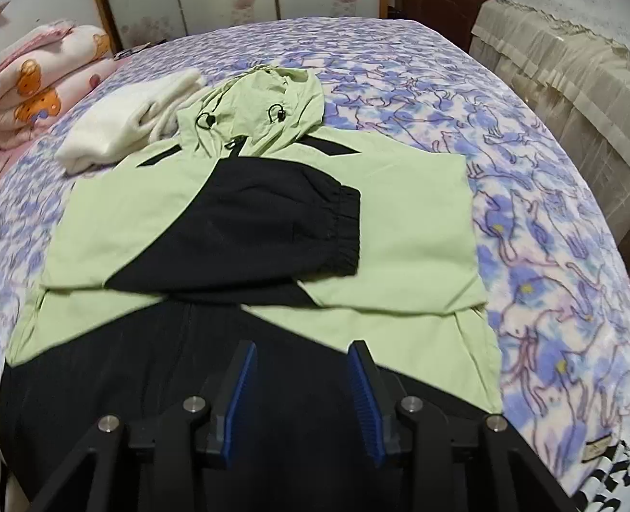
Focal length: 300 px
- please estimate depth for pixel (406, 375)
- 19.5 centimetres
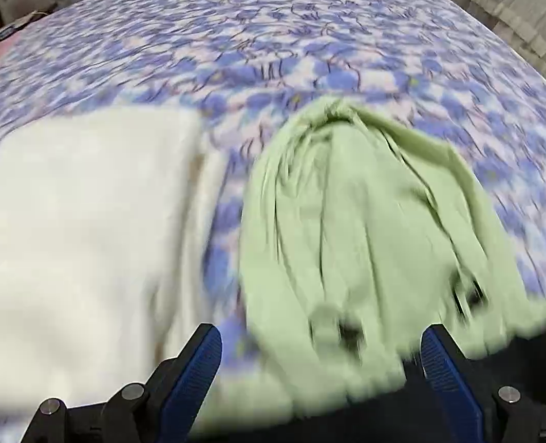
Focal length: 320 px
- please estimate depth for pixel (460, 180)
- 26.3 centimetres
